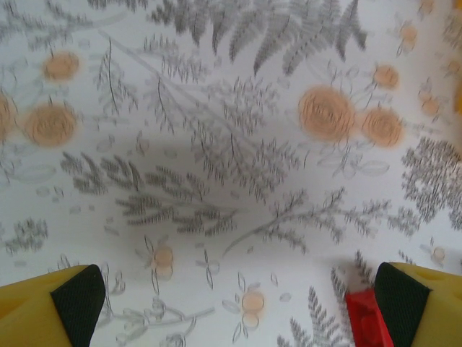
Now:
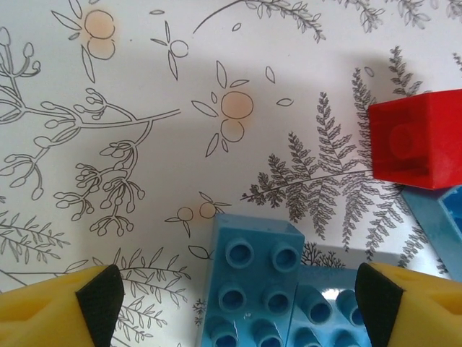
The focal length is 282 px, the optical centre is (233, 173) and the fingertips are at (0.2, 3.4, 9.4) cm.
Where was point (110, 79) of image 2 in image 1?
[168, 290]
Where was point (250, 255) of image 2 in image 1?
out of view
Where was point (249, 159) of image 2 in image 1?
[263, 341]
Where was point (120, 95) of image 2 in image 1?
[175, 301]
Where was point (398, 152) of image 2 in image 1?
[368, 337]
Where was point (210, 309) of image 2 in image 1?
out of view
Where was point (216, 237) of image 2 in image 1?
out of view
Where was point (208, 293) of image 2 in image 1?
out of view
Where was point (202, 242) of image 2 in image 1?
out of view
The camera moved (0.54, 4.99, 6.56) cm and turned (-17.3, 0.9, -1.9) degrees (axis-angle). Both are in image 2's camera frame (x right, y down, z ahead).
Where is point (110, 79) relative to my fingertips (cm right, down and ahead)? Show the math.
In image 1: (168, 290)
Lens distortion: small
Without the rotation = (168, 290) rotated by (17.3, -0.9, 1.9) degrees = (166, 197)
Shift in y = 197 - 79 = 118 px
Pixels from centre = 197 - 173 = 24 px
Depth = (focal length * move down - pixels from centre * move ahead) / shift = (282 * 4.99 - 24 * 6.56) / 118 = (1407.18 - 157.44) / 118 = 1249.74 / 118 = 10.6 cm
Right of the camera = (x - centre x) * depth / focal length = (110 - 233) * 10.6 / 282 = -4.6 cm
Down from the camera = (y - centre y) * depth / focal length = (79 - 173) * 10.6 / 282 = -3.5 cm
From the fingertips = (right, down, depth) - fingertips = (-4.6, -3.5, 10.6) - (0.2, 3.4, 9.4) = (-4.8, -6.9, 1.2) cm
Is that point where the fingertips would close? no
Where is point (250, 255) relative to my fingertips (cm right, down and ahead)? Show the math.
In image 1: out of view, so can't triangulate
Estimated depth: about 9.5 cm
Right of the camera = (x - centre x) * depth / focal length = (250 - 233) * 9.5 / 282 = 0.6 cm
Down from the camera = (y - centre y) * depth / focal length = (255 - 173) * 9.5 / 282 = 2.8 cm
From the fingertips = (right, down, depth) - fingertips = (0.6, 2.8, 9.5) - (0.2, 3.4, 9.4) = (0.4, -0.6, 0.1) cm
Is that point where the fingertips would close? yes
